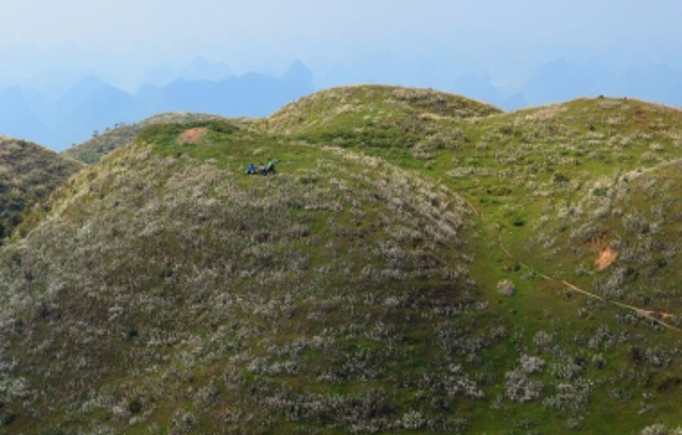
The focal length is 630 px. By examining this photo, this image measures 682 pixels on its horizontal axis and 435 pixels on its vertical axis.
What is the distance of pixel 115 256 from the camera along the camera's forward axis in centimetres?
4426

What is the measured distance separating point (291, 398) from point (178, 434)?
5546 mm

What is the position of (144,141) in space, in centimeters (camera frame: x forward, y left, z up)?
(6096, 1885, 736)

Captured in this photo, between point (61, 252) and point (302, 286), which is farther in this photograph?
point (61, 252)

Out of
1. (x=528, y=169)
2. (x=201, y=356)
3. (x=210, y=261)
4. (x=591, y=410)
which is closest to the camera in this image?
(x=591, y=410)

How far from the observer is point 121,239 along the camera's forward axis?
45911mm

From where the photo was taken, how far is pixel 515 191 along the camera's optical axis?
53579 mm

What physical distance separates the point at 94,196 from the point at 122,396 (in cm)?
2464

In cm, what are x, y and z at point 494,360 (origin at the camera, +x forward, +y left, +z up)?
(3354, -808, -748)

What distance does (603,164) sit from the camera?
55741 mm

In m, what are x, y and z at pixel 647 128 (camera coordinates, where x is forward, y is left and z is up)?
(62.76, -30.70, 8.93)

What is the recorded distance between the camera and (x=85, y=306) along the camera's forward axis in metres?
40.7

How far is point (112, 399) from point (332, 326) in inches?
480

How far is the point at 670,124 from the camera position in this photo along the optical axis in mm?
63356

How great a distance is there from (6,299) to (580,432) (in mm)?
36853

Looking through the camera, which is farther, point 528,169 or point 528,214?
point 528,169

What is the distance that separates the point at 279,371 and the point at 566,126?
45333 mm

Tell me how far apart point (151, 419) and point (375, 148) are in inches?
1527

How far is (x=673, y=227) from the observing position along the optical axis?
3933cm

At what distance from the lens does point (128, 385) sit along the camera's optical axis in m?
34.6

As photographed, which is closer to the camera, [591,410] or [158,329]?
[591,410]

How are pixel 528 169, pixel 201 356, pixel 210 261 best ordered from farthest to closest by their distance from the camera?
1. pixel 528 169
2. pixel 210 261
3. pixel 201 356

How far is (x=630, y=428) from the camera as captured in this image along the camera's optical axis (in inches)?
1104
